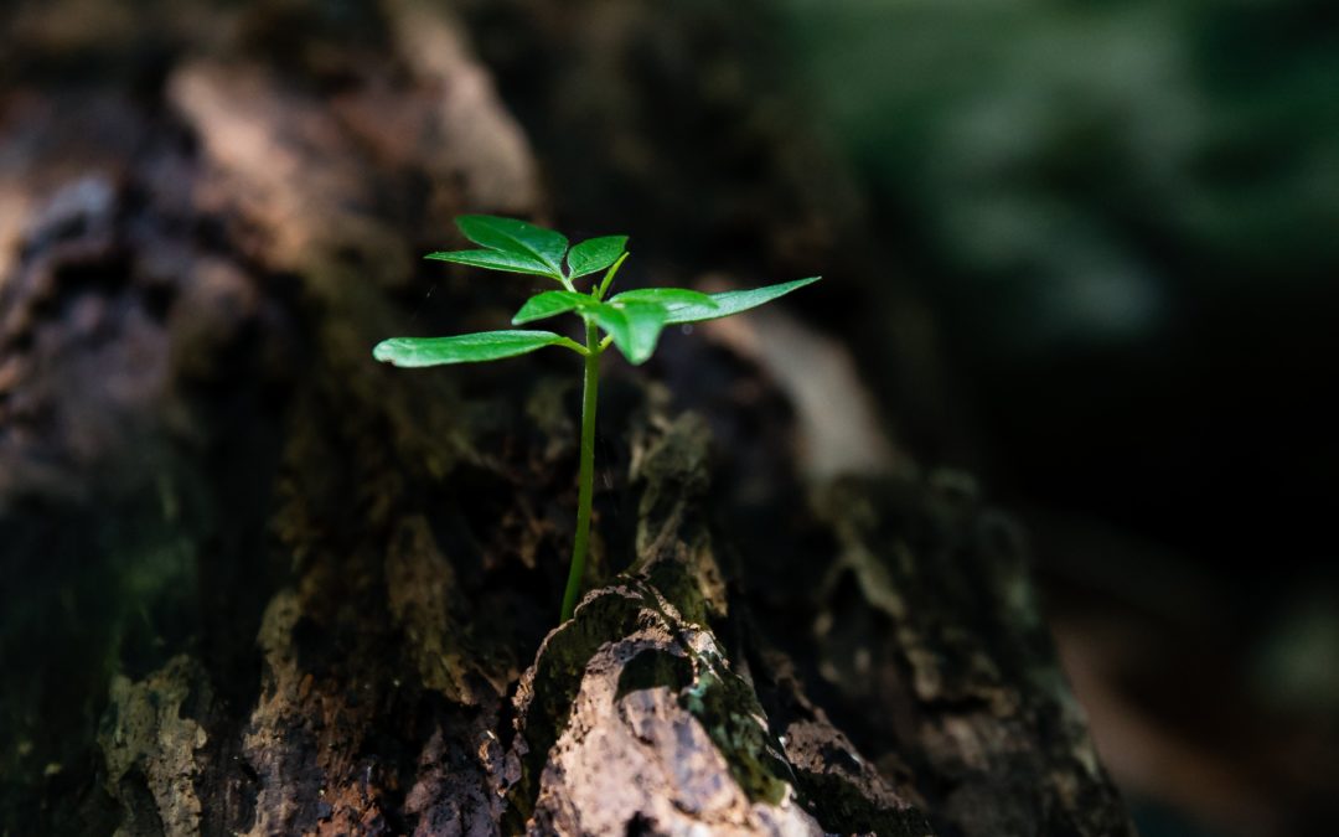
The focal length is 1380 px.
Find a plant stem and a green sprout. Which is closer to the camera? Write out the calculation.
Plant stem: at (585, 470), depth ~ 23.7 cm
Green sprout: at (598, 316), depth ~ 20.4 cm
Depths: 20.4 < 23.7
Closer to the camera: green sprout
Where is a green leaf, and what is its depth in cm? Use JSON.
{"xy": [463, 347], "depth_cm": 21.3}
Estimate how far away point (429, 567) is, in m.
0.279
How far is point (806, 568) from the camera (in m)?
0.306
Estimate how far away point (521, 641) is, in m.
0.264
